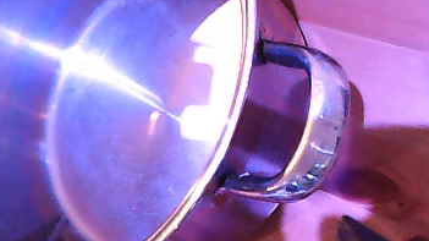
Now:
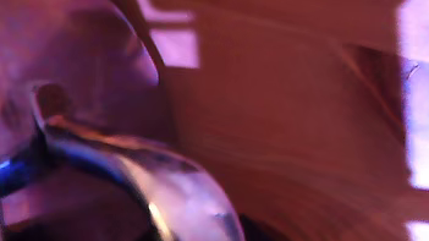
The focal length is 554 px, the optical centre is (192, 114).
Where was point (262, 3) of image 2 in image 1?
[389, 33]
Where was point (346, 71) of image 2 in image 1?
out of view
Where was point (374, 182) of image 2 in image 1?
out of view
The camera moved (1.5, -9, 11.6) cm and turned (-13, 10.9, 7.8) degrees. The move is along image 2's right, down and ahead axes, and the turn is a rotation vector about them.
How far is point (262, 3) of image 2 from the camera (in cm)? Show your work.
Match in image 1: (389, 33)
Lens distortion: small
Corrected for the turn = (389, 33) rotated by (13, -10.9, -7.8) degrees = (264, -115)
Shift in y = -115 − 3 = -118 px
Pixels from centre = -115 − 114 = -229 px
Depth = (focal length × move down − pixels from centre × move ahead) ÷ shift = (554 × (-9) − (-229) × 11.6) ÷ (-118) = (-4986 − (-2656.4)) ÷ (-118) = -2329.6 ÷ (-118) = 19.7 cm
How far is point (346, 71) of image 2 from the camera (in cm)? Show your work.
Match in image 1: out of view, so can't triangulate
Estimated depth ≈ 19.1 cm
